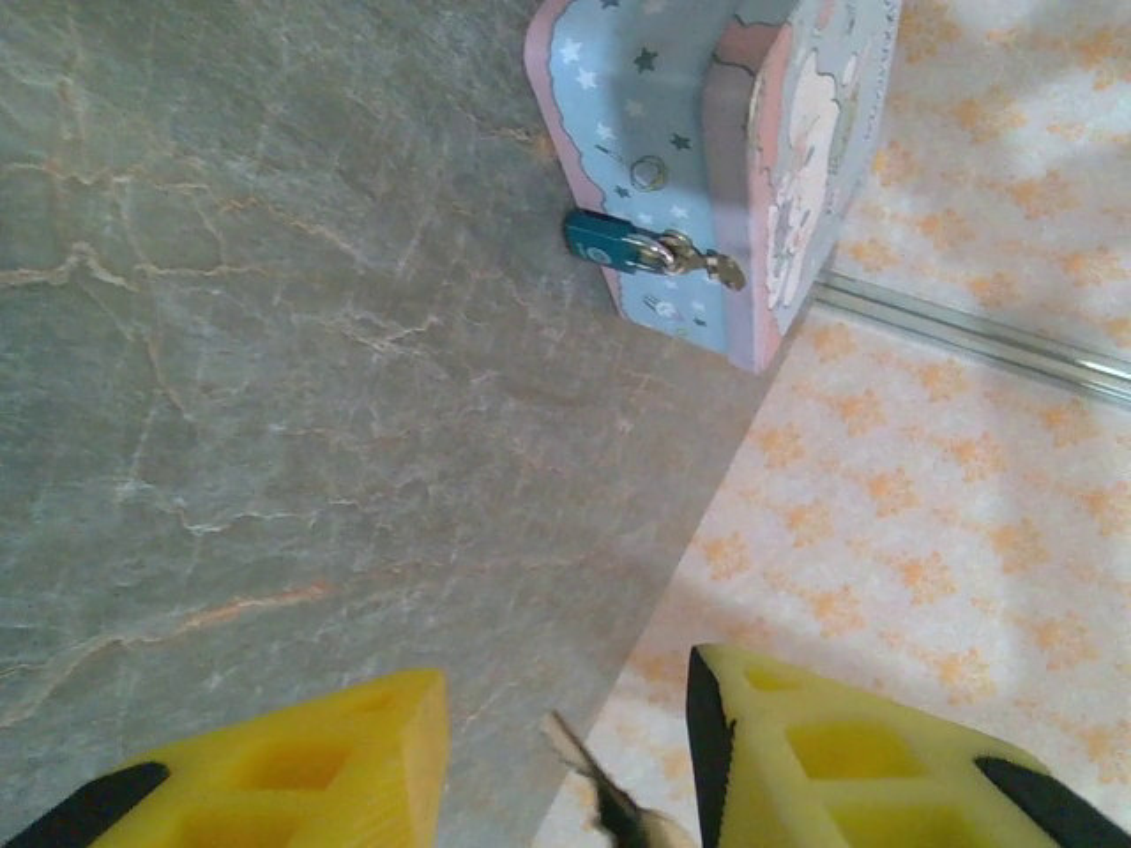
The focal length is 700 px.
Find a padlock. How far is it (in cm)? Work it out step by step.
Location: (610, 241)
Endpoints: (562, 231), (742, 275)
Size in the image = sqrt((742 - 562)^2 + (275 - 231)^2) = 185 px
Actual size: about 7.0 cm
Distance from the camera = focal length * actual size / size in the image = 700 * 7.0 / 185 = 26.5 cm
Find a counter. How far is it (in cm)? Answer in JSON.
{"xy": [265, 352], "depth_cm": 17.3}
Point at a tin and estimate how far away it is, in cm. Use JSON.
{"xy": [621, 89], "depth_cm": 19.9}
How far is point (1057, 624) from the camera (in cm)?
65.4
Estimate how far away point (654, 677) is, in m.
0.731
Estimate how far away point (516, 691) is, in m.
0.444
